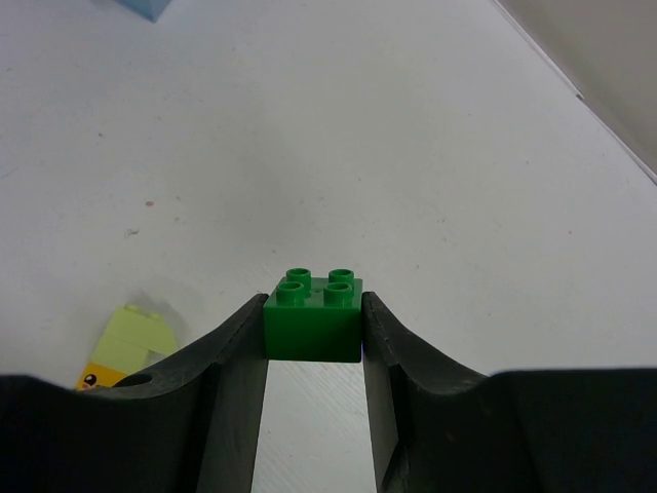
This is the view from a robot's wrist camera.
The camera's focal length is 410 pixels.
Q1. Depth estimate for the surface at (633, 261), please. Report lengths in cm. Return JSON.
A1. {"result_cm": 47.5}

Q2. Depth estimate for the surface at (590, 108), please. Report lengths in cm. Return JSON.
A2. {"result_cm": 52.5}

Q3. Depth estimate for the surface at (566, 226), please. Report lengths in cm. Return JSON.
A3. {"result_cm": 45.6}

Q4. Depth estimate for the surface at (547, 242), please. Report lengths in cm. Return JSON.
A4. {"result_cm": 44.1}

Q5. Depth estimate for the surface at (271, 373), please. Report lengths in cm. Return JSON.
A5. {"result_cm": 32.0}

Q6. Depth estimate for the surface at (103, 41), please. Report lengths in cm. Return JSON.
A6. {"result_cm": 34.8}

